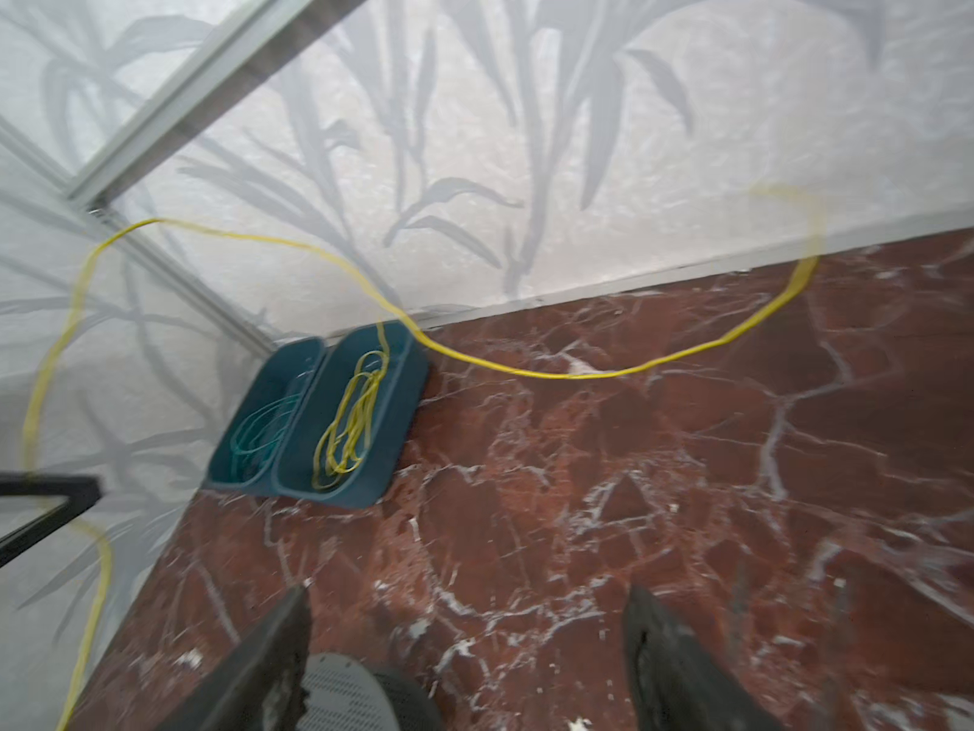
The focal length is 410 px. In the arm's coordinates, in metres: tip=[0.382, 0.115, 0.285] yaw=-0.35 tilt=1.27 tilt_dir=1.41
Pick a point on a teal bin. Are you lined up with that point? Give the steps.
Teal bin: pixel (360, 488)
Going straight down, the gripper lands at: (668, 715)
Error right in the image ≈ -0.256 m
Error up in the image ≈ 0.197 m
Image right, in the arm's axes = (cos(yaw), sin(yaw)) = (cos(-0.35), sin(-0.35)) = (0.939, -0.343)
Image up, in the arm's axes = (-sin(yaw), cos(yaw)) = (0.343, 0.939)
Move = error right * image right + error up * image up = -0.256 * (0.939, -0.343) + 0.197 * (0.343, 0.939) = (-0.173, 0.273) m
New position = tip + move = (0.382, 0.115) + (-0.173, 0.273) = (0.209, 0.388) m
Length of the move = sqrt((-0.173)^2 + 0.273^2) = 0.323 m
Lined up (within 0.02 m)? 0.323 >= 0.02, so no
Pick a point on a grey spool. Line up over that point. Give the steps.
Grey spool: pixel (360, 699)
Going straight down, the gripper lands at: (668, 715)
Error right in the image ≈ -0.206 m
Error up in the image ≈ 0.014 m
Image right, in the arm's axes = (cos(yaw), sin(yaw)) = (cos(-0.35), sin(-0.35)) = (0.939, -0.343)
Image up, in the arm's axes = (-sin(yaw), cos(yaw)) = (0.343, 0.939)
Move = error right * image right + error up * image up = -0.206 * (0.939, -0.343) + 0.014 * (0.343, 0.939) = (-0.189, 0.084) m
New position = tip + move = (0.382, 0.115) + (-0.189, 0.084) = (0.193, 0.199) m
Length of the move = sqrt((-0.189)^2 + 0.084^2) = 0.207 m
Lined up before moving (within 0.02 m)? 0.207 >= 0.02, so no
